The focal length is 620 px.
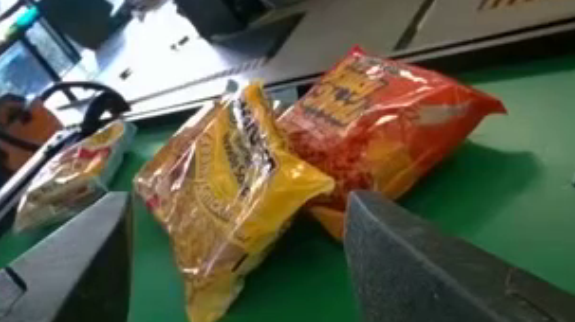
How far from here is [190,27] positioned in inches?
156.83

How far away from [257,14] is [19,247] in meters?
3.006

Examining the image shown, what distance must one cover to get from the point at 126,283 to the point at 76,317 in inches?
1.02

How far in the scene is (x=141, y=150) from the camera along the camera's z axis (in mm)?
657

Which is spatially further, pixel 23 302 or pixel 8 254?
pixel 8 254

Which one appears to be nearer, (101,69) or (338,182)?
(338,182)

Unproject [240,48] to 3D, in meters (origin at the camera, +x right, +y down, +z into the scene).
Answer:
(-0.254, -0.588, 3.187)

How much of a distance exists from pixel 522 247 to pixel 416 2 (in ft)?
7.494

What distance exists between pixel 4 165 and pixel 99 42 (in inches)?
59.12

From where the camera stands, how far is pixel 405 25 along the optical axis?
2.356m

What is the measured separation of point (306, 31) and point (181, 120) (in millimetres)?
2315

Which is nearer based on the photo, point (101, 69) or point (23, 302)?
point (23, 302)

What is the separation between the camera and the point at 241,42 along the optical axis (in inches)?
127.96

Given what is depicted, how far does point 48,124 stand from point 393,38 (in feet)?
6.844

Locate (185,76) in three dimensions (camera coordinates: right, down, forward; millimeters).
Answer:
(-565, -463, 3321)

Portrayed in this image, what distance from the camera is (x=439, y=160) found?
35.5 centimetres

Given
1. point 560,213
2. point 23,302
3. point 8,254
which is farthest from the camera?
point 8,254

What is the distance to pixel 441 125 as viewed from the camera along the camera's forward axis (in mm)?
348

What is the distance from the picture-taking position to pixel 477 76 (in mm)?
411

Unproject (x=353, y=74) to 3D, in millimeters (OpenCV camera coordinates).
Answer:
(42, -58, 419)

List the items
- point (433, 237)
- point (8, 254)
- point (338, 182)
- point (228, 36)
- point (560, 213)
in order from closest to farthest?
point (433, 237), point (560, 213), point (338, 182), point (8, 254), point (228, 36)

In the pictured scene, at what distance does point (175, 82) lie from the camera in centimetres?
335.2

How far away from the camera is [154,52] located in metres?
3.936
